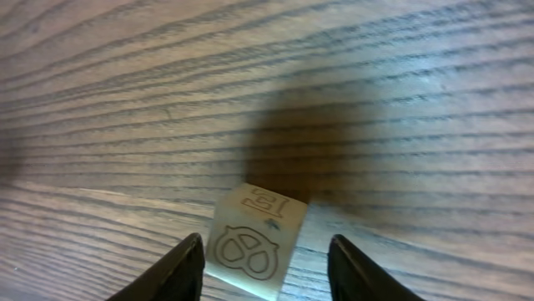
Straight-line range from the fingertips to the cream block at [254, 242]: 6 millimeters.
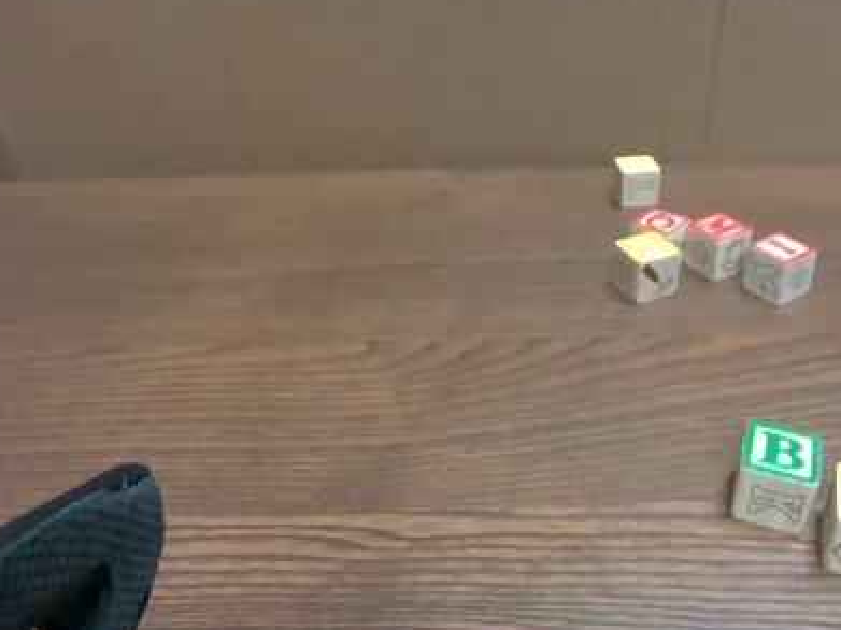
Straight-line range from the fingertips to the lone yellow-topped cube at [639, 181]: 446 millimeters.
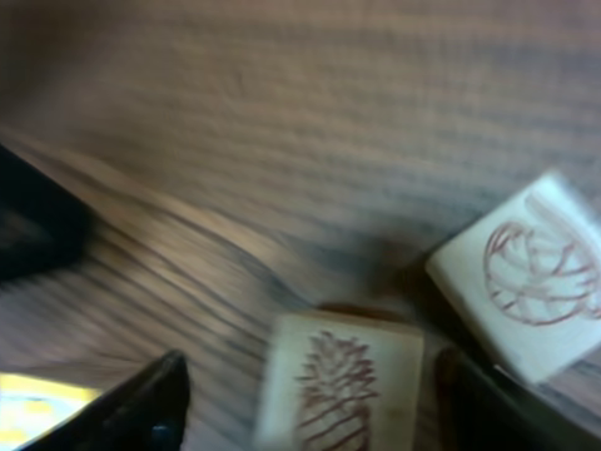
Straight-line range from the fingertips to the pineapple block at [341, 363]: 16 millimeters.
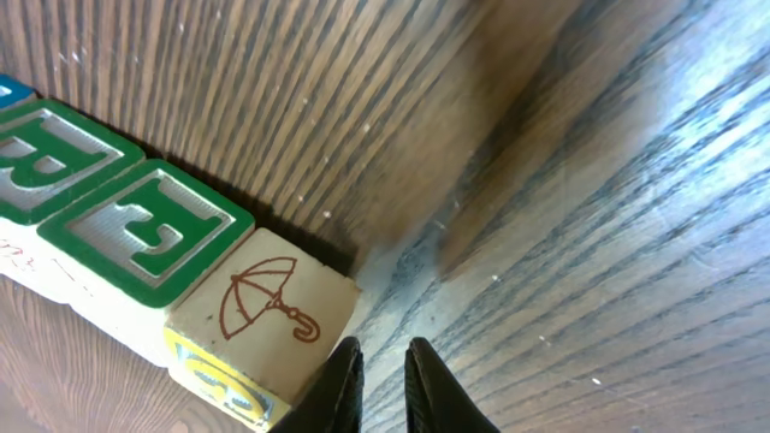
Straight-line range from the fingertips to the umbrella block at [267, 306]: 30 millimeters.
